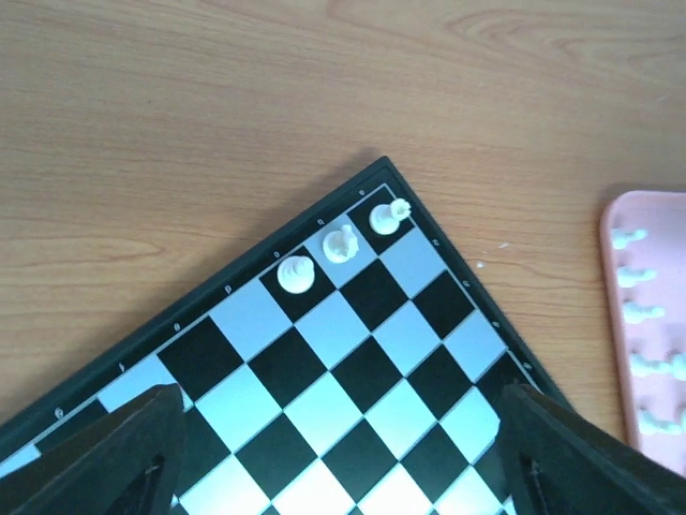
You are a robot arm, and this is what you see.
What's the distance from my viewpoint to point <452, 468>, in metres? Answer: 0.237 metres.
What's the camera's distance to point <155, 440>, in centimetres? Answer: 8.2 centimetres.
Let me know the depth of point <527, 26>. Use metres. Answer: 0.327 metres.
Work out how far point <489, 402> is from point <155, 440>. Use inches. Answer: 8.5 inches.
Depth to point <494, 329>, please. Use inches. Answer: 10.2 inches.
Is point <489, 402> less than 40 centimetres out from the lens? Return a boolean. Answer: True
